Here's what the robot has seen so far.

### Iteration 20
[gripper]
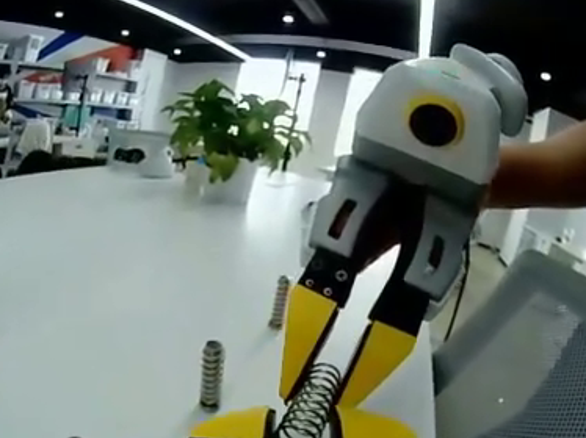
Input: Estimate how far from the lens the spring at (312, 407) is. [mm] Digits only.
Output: 116

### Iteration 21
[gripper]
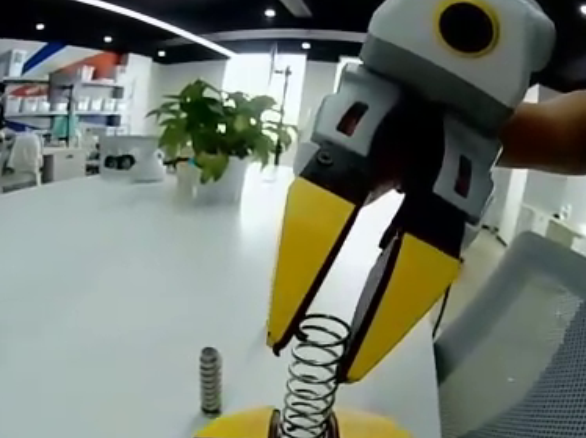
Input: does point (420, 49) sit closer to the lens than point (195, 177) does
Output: Yes.
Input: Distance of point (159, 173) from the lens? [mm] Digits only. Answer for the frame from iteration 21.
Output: 1156
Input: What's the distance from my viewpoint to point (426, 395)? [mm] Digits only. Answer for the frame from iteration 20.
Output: 259

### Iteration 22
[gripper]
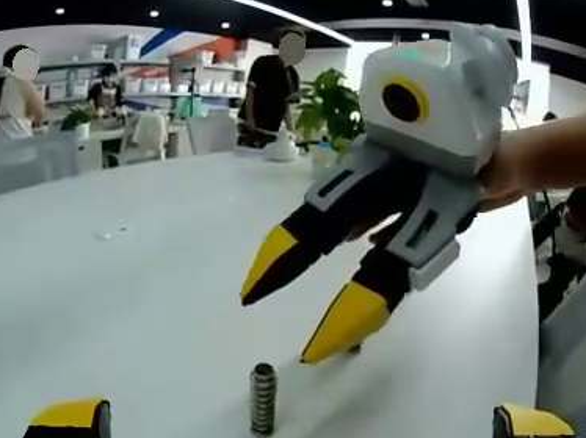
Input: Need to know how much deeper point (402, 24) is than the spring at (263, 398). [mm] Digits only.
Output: 4488
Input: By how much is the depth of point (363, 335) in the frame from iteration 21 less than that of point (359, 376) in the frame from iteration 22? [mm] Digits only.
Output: 158
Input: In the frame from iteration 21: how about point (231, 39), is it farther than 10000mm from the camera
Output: No.
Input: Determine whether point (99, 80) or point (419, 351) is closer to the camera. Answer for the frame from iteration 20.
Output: point (419, 351)
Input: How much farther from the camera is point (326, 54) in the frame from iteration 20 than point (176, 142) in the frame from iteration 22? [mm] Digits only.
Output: 2409
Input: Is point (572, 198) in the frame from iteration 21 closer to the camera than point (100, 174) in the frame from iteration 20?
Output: No.
